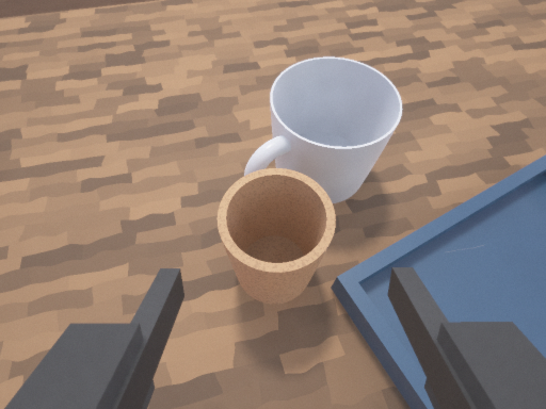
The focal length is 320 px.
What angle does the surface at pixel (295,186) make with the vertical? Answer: Around 2 deg
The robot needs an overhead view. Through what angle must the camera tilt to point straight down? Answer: Around 31 deg
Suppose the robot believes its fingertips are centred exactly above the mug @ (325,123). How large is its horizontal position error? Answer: Around 11.4cm
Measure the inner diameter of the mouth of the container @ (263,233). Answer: Around 4.4cm
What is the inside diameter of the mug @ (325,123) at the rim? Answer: Around 7.1cm
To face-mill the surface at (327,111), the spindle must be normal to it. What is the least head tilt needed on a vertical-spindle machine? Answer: Around 85 deg
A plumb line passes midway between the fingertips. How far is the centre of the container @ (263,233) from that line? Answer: Around 3.4cm
